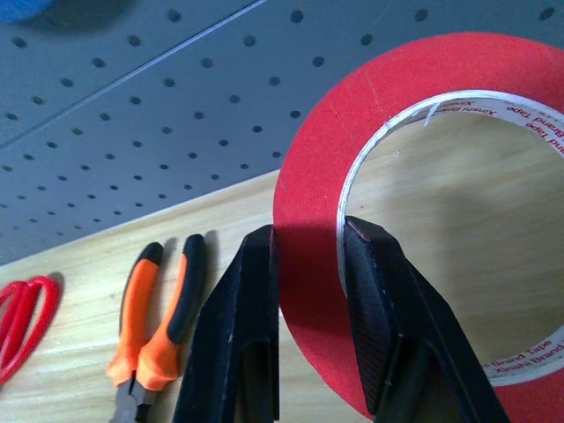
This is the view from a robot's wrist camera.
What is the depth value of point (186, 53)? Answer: Looking through the camera, point (186, 53) is about 17.0 centimetres away.
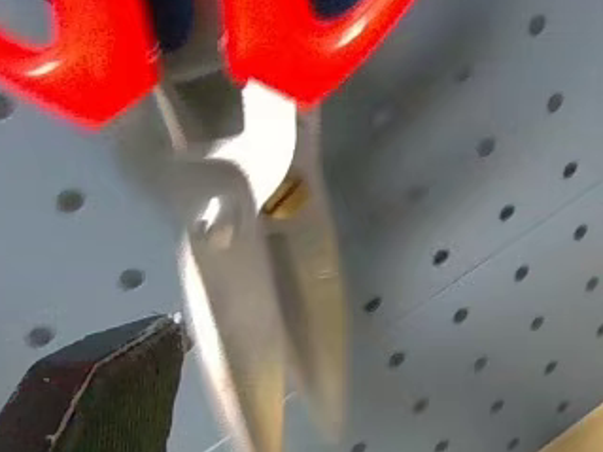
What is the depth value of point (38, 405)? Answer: Looking through the camera, point (38, 405) is about 7.3 centimetres away.
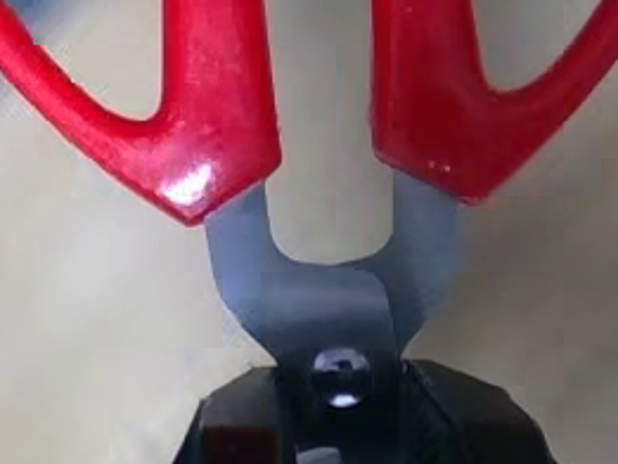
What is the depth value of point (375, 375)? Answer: Looking through the camera, point (375, 375) is about 9.4 centimetres away.
